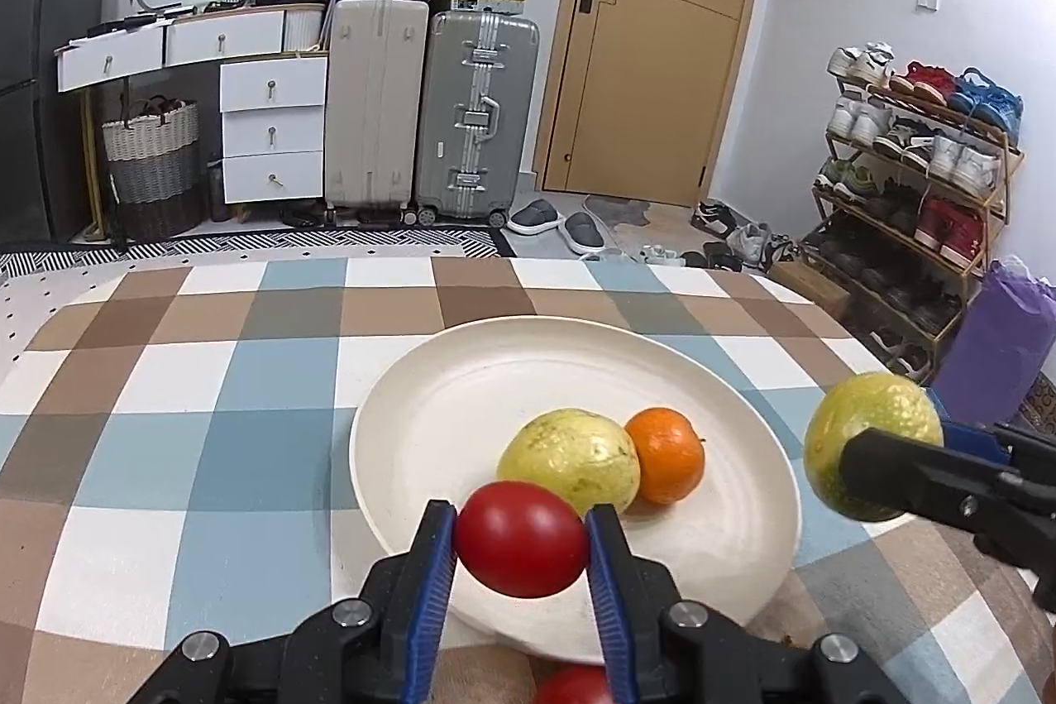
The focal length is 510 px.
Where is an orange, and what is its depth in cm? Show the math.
Pixel: (669, 450)
Opposite edges: (657, 408), (677, 500)
Size in the image = sqrt((677 - 657)**2 + (500 - 408)**2) = 94 px
True size ~ 4.0 cm
Depth = focal length * true size / size in the image = 510 * 4.0 / 94 = 21.7 cm
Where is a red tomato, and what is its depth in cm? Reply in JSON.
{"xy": [518, 536], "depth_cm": 10.7}
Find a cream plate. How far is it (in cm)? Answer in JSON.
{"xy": [431, 431], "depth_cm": 23.3}
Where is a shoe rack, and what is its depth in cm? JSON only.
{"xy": [936, 189], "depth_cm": 102.6}
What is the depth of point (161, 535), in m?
0.163
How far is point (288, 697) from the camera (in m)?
0.055
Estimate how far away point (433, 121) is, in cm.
178.5
